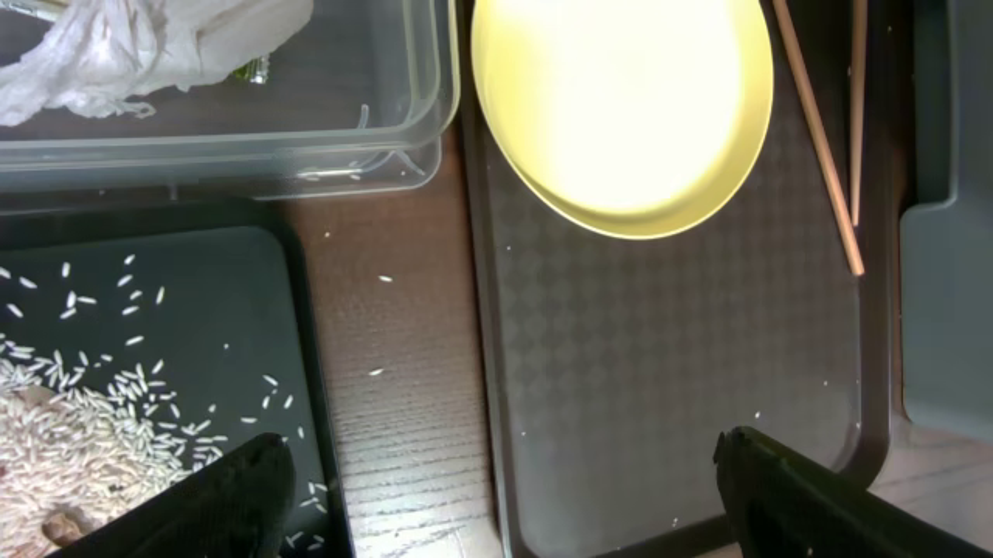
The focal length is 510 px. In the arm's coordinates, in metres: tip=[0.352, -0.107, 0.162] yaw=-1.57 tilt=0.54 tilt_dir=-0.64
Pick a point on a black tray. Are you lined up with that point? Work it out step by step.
Black tray: at (660, 338)
Going straight down, the gripper lands at: (384, 335)
Offset right in the picture ≈ 0.165 m
Offset up in the picture ≈ -0.007 m
Picture right, in the arm's axes = (cos(yaw), sin(yaw)) = (cos(-1.57), sin(-1.57)) = (0.001, -1.000)
Picture up, in the arm's axes = (-sin(yaw), cos(yaw)) = (1.000, 0.001)
Move = offset right × picture right + offset up × picture up = 0.165 × (0.001, -1.000) + (-0.007) × (1.000, 0.001) = (-0.007, -0.165) m
New position = tip + move = (0.352, -0.107) + (-0.007, -0.165) = (0.345, -0.272) m
Length of the move = √((-0.007)² + (-0.165)²) = 0.165 m
Lined up (within 0.02 m)? 0.165 ≥ 0.02, so no
